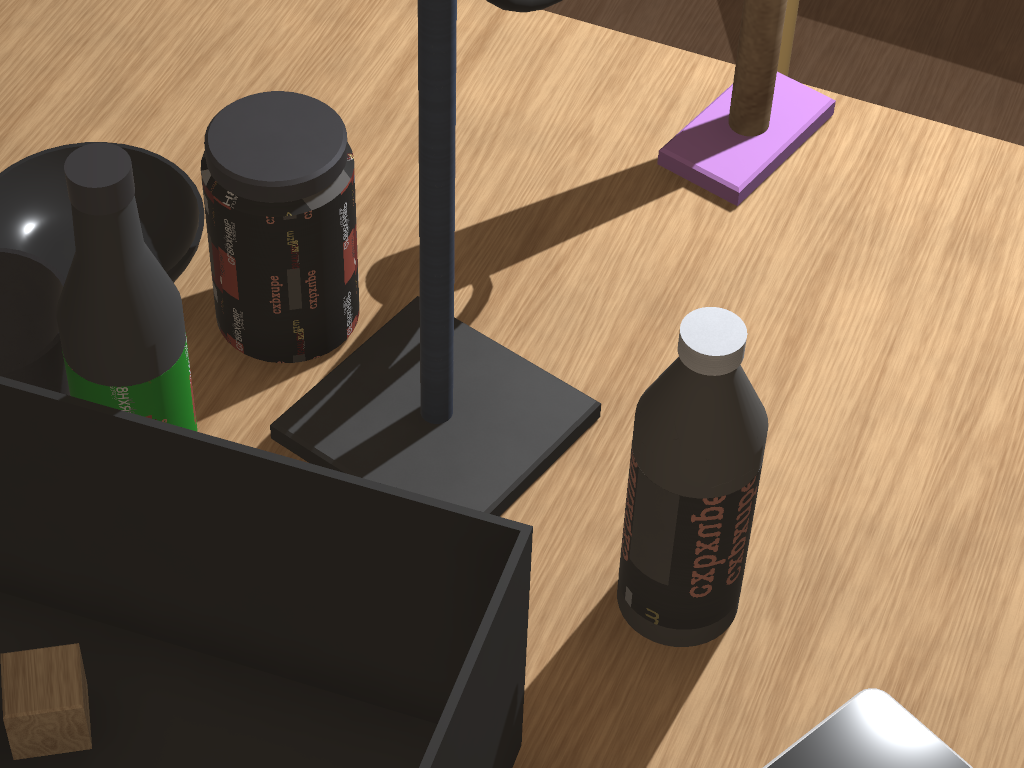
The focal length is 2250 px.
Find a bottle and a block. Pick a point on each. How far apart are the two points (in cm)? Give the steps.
Bottle: pixel (692, 487), depth ~ 103.1 cm
Block: pixel (45, 701), depth ~ 104.5 cm
Gap across the image ~ 31.6 cm
Depth gap = 104.5 - 103.1 = 1.4 cm
Total distance = sqrt(gap across the image**2 + depth gap**2) = sqrt(31.6**2 + 1.4**2) = 31.6 cm
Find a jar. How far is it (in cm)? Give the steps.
Pixel: (281, 226)
Edge pixels: (275, 91), (284, 362)
Size in pixels = sqrt((284 - 275)**2 + (362 - 91)**2) = 271 px
Actual size ~ 15.0 cm
Depth = focal length * actual size / size in pixels = 2250 * 15.0 / 271 = 124.5 cm
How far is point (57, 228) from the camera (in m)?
1.306
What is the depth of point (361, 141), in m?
1.370
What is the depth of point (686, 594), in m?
1.091
